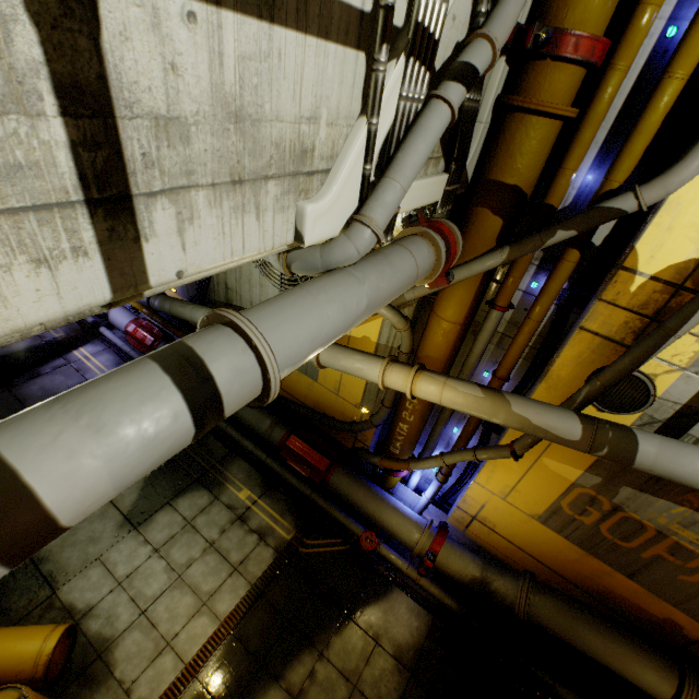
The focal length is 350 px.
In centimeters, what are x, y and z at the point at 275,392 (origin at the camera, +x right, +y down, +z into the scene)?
(-43, 25, 203)

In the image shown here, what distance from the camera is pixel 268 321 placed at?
6.77ft

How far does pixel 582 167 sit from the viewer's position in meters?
4.61

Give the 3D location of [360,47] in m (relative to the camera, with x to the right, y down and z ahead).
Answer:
(0.07, -1.93, 2.23)

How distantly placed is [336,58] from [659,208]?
4.13 metres

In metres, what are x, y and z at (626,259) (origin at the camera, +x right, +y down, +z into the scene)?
(3.49, -1.14, 4.41)

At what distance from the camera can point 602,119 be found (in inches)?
160

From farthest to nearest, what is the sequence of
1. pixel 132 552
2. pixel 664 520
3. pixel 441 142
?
pixel 132 552 → pixel 664 520 → pixel 441 142

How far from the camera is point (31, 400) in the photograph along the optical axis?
9531mm

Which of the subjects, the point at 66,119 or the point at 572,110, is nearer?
the point at 66,119

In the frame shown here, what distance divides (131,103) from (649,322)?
5766 millimetres

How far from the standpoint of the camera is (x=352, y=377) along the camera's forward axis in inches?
324

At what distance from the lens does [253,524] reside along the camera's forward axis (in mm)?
7945

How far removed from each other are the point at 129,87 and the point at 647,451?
5663 millimetres

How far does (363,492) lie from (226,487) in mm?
3330

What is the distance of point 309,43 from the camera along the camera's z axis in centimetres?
190

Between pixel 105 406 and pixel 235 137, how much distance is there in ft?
4.72

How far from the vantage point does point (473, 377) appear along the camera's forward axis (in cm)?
691

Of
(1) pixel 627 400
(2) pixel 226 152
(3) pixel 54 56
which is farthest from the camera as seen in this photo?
(1) pixel 627 400

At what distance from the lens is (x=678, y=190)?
153 inches

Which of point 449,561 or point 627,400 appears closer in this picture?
point 627,400

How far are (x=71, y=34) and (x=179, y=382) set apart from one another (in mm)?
1286

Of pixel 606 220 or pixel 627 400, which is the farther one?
pixel 627 400
